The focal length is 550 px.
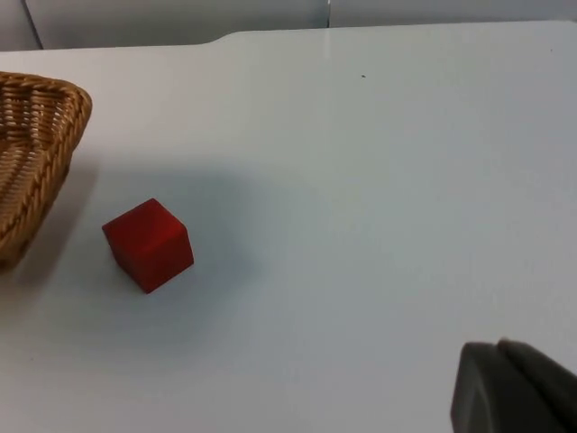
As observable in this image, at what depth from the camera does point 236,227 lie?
52.0 centimetres

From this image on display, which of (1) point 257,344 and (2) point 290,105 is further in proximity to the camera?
(2) point 290,105

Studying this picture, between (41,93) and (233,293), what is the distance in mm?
259

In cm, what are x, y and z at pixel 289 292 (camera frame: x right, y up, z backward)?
(0.2, -5.2, -46.7)

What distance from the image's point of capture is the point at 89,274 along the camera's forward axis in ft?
1.59

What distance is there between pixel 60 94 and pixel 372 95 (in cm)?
34.9

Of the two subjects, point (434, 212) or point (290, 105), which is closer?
point (434, 212)

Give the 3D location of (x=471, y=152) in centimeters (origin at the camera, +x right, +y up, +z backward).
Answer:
(19.5, 8.4, -58.6)

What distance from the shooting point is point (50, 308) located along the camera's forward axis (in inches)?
18.19

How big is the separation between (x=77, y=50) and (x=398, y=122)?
0.44 m

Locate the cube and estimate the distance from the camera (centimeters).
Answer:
(148, 244), 44.1 centimeters

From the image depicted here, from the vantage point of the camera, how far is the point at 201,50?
742mm

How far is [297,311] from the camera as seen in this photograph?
1.490 ft

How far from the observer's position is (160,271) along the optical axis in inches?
18.21

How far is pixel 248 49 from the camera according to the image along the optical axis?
0.74 meters

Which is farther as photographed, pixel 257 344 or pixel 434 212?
pixel 434 212

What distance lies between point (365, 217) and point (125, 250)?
22.3 centimetres

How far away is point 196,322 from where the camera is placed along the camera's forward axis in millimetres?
449
